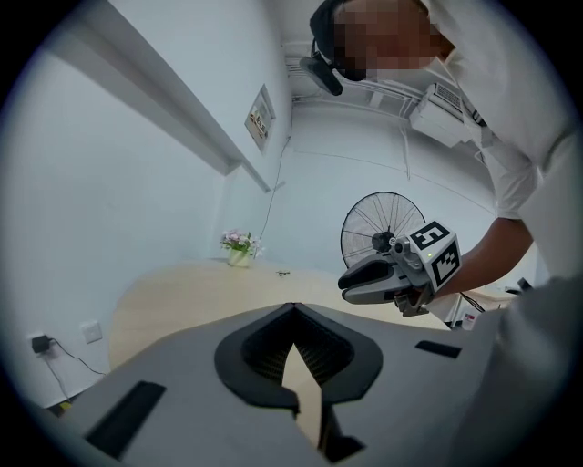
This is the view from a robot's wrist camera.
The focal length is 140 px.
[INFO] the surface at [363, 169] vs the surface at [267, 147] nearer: the surface at [267, 147]
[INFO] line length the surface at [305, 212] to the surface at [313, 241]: 0.4 m
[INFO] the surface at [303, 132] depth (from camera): 1.6 m
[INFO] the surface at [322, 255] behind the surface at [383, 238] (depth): 0.6 m
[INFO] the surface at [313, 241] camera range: 1.6 m
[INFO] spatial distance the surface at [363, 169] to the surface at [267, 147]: 1.2 m
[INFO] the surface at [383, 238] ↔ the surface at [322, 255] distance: 0.7 m
